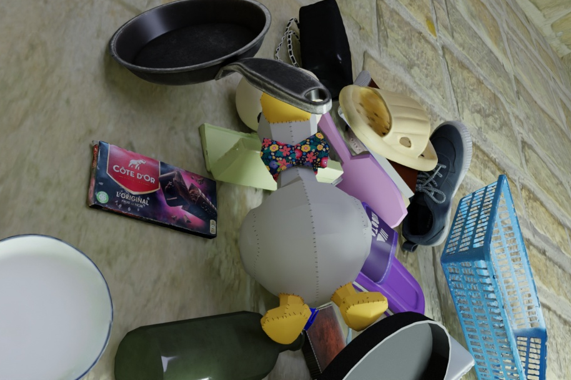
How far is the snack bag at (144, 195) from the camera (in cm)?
61.7
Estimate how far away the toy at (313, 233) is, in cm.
62.3
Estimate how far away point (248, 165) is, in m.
0.711
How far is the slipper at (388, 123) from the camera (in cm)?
84.7
